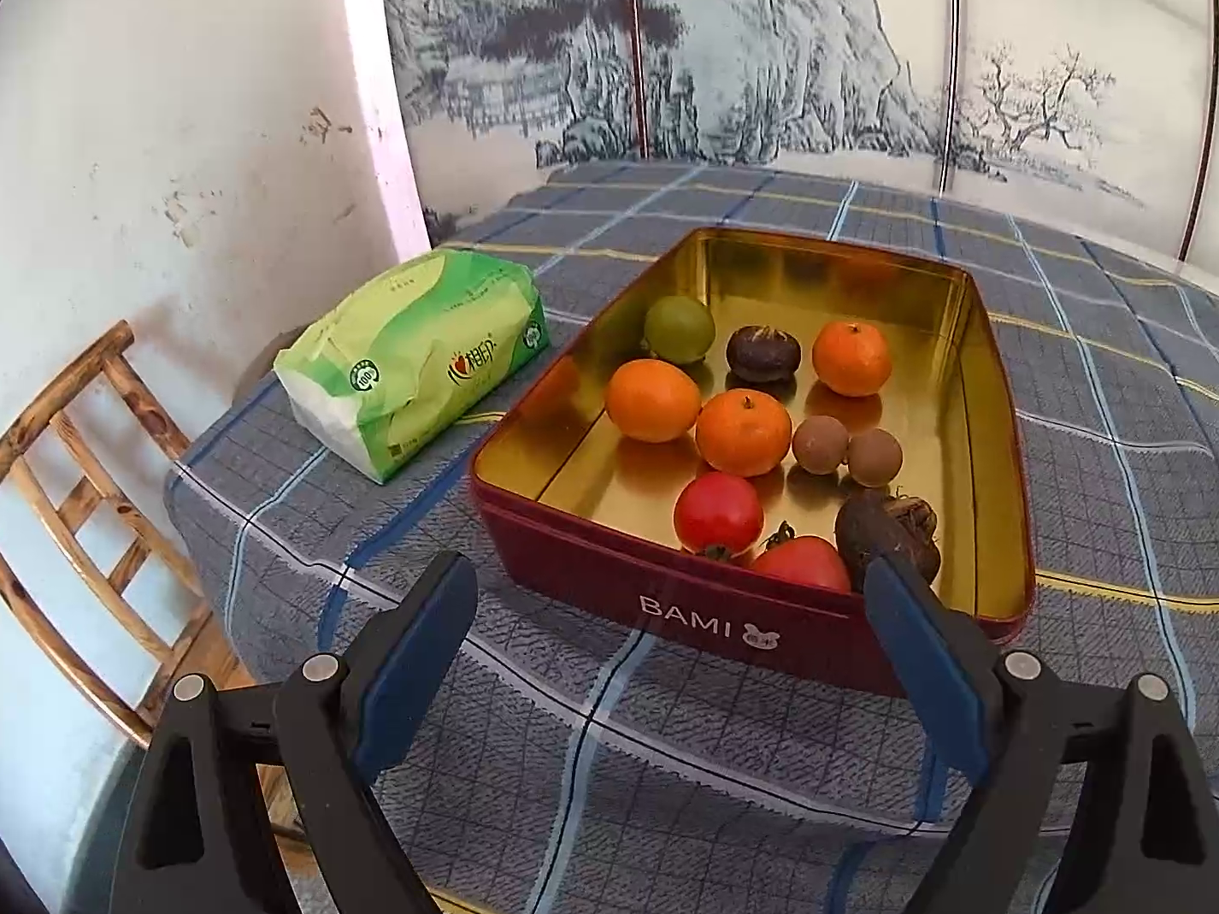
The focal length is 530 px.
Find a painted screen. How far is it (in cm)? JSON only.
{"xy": [760, 2], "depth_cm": 60.1}
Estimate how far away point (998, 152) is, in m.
0.638
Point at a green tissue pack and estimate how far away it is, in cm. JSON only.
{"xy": [414, 357], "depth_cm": 22.2}
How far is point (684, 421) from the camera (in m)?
0.221
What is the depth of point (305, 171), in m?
0.727
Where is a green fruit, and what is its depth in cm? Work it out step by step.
Pixel: (679, 329)
Edge pixels: (645, 316), (713, 342)
Span in the image = √((713 − 645)² + (342 − 316)²) = 73 px
Physical span ≈ 3.7 cm
Depth = focal length × physical span / span in the image = 530 × 3.7 / 73 = 26.9 cm
